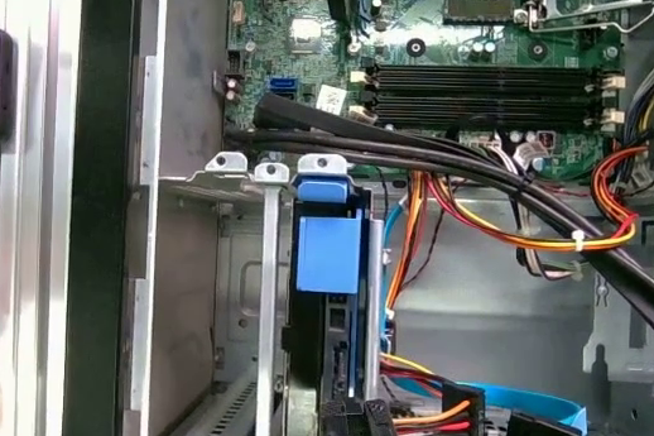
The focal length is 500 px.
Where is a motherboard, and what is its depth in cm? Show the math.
Position in the image: (383, 22)
Edges: (229, 39), (621, 49)
Span in the image = sqrt((621 - 229)^2 + (49 - 39)^2) = 392 px
Real span ≈ 24.4 cm
Distance = focal length * real span / span in the image = 500 * 24.4 / 392 = 31.1 cm
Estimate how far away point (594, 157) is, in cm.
30.3
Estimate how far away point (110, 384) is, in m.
0.162
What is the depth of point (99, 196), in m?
0.164
